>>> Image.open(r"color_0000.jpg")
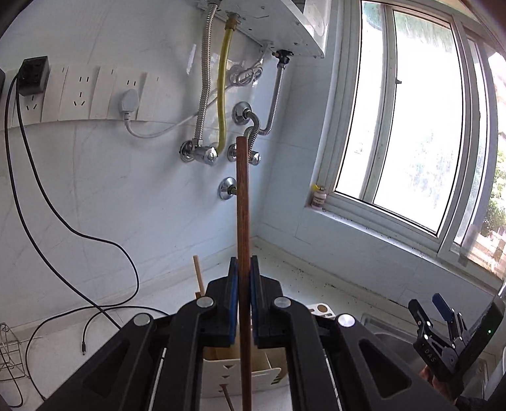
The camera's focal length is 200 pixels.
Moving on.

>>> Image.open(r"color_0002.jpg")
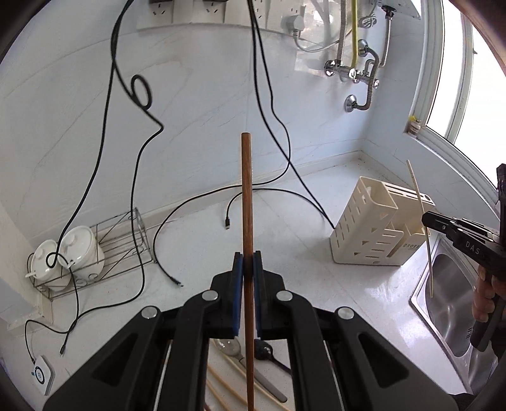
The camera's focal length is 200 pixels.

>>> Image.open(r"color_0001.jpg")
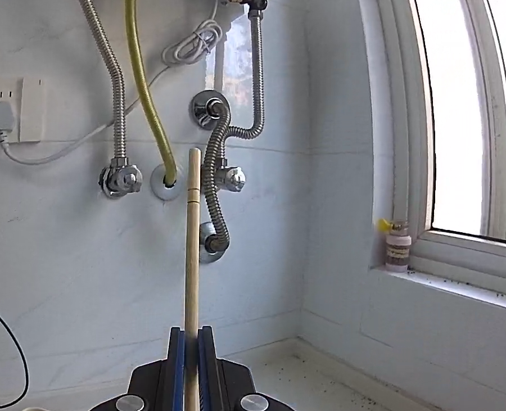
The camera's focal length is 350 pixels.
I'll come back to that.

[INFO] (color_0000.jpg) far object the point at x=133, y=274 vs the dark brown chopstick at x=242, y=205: the point at x=133, y=274
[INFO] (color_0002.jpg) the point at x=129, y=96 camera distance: 22.5 centimetres
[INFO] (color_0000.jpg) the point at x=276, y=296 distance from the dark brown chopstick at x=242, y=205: 4.9 centimetres
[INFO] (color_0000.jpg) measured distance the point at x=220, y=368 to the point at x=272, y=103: 55.8 centimetres
